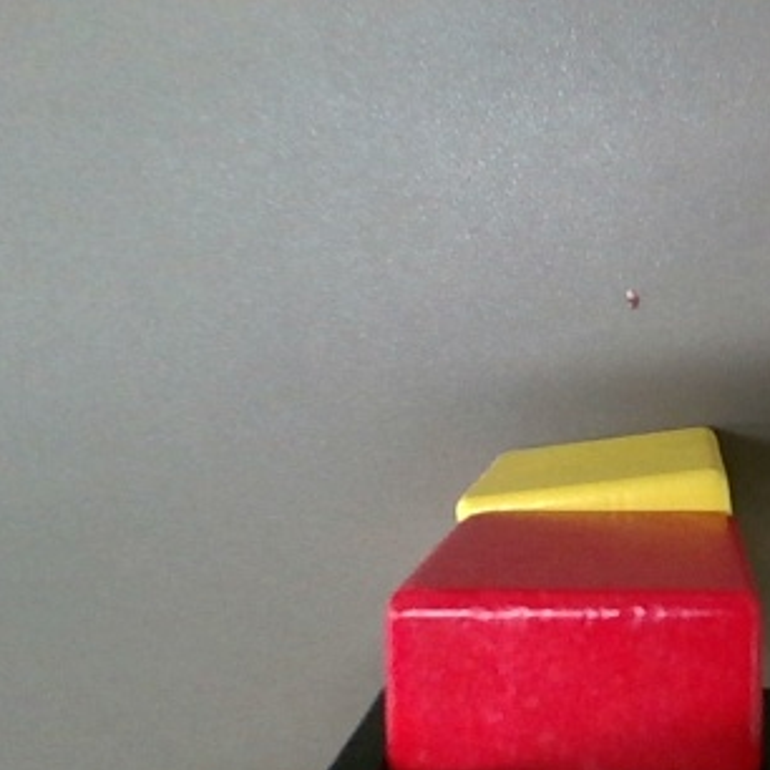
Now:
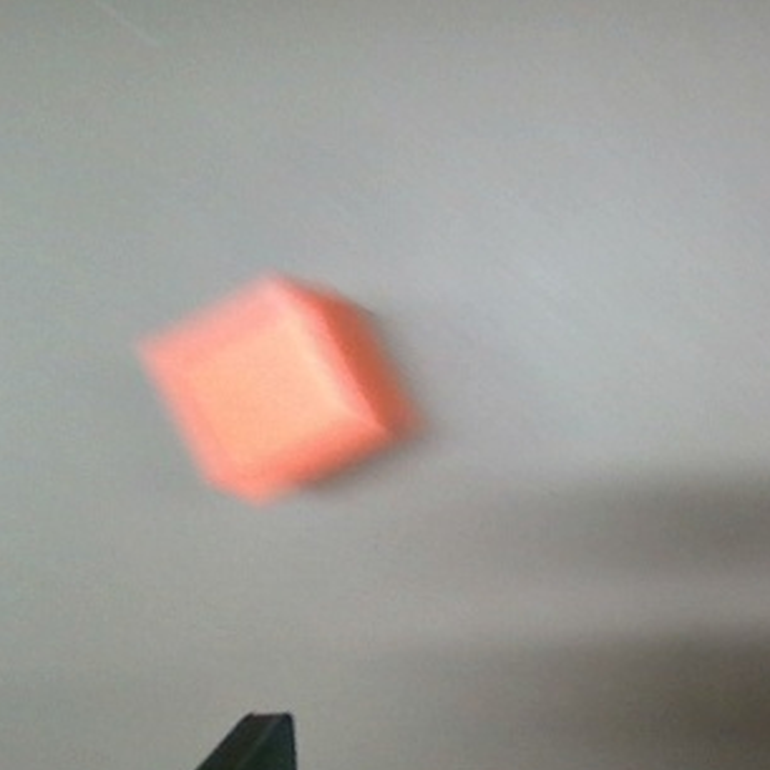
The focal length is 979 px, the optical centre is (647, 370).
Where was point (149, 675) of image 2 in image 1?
out of view
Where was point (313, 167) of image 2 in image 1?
out of view
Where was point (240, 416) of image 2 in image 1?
out of view
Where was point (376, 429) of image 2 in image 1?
out of view
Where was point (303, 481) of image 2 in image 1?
out of view
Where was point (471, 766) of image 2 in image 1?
out of view
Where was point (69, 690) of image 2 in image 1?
out of view
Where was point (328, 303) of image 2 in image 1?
out of view
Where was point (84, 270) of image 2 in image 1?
out of view
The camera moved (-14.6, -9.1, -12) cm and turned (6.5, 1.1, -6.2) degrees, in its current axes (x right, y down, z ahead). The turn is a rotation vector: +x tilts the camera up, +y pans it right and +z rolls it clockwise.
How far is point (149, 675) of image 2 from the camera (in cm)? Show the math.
In image 1: out of view, so can't triangulate
Estimated depth ~ 34.0 cm
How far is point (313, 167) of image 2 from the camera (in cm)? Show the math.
In image 1: out of view, so can't triangulate
Estimated depth ~ 33.4 cm
